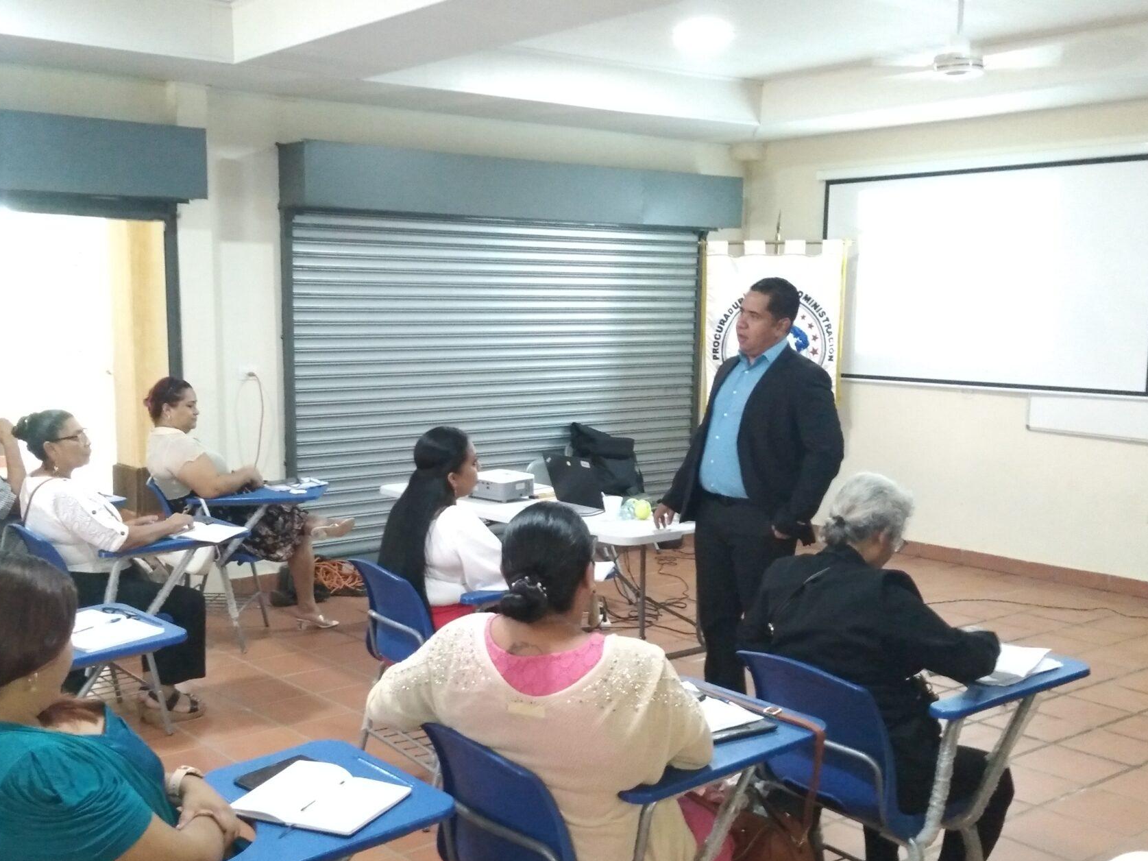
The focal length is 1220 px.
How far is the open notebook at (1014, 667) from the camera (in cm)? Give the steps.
Edge pixels: (977, 680), (1062, 664)
True size ≈ 19.5 cm
Apparent size = √((1062 − 977)² + (680 − 664)²) = 86 px
Depth = focal length × true size ÷ apparent size = 1220 × 19.5 ÷ 86 = 276.6 cm
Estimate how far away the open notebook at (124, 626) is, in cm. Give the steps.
Edge pixels: (75, 648), (161, 627)
True size ≈ 23.5 cm
Apparent size = √((161 − 75)² + (648 − 627)²) = 89 px
Depth = focal length × true size ÷ apparent size = 1220 × 23.5 ÷ 89 = 322.1 cm
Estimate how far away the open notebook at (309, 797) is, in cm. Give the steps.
Edge pixels: (230, 806), (409, 788)
True size ≈ 30.2 cm
Apparent size = √((409 − 230)² + (806 − 788)²) = 180 px
Depth = focal length × true size ÷ apparent size = 1220 × 30.2 ÷ 180 = 204.7 cm
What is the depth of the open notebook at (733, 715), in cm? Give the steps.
Edge pixels: (692, 691), (776, 723)
True size ≈ 17.5 cm
Apparent size = √((776 − 692)² + (723 − 691)²) = 90 px
Depth = focal length × true size ÷ apparent size = 1220 × 17.5 ÷ 90 = 237.2 cm
